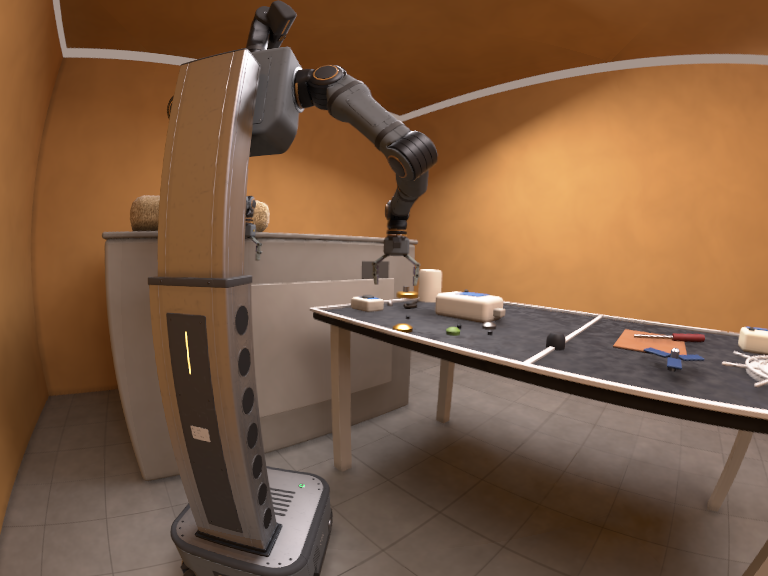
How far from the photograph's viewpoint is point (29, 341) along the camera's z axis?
4.130ft

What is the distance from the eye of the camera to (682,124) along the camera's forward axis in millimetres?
1493

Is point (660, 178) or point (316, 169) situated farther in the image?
point (316, 169)

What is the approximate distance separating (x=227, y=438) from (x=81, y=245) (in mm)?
2137

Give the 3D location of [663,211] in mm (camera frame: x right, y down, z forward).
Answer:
(1951, -534, 1723)

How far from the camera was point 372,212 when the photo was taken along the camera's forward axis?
3353 mm

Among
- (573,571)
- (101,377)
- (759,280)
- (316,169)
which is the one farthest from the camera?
(316,169)

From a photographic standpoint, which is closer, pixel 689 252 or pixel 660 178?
pixel 689 252

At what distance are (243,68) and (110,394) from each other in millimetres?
2404

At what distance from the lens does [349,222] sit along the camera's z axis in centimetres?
317.6

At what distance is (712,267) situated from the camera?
1.47m

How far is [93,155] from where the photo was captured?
1593 millimetres

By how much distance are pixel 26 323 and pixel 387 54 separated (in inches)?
128.47

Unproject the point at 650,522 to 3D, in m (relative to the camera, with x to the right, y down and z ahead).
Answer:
(1.069, 0.940, 0.798)

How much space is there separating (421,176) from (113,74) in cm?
261.6

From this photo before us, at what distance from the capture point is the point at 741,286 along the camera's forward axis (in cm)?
130.1

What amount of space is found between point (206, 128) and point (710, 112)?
2.89 m

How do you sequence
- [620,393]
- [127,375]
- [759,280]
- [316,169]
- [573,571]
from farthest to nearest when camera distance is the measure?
1. [316,169]
2. [759,280]
3. [127,375]
4. [573,571]
5. [620,393]

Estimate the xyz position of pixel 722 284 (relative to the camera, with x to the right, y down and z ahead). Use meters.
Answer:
(2.260, -0.023, 1.417)

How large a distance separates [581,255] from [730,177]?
135.4 cm

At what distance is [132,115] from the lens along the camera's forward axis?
1.73 metres

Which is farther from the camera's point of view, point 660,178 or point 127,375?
point 660,178

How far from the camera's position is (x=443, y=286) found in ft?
10.77
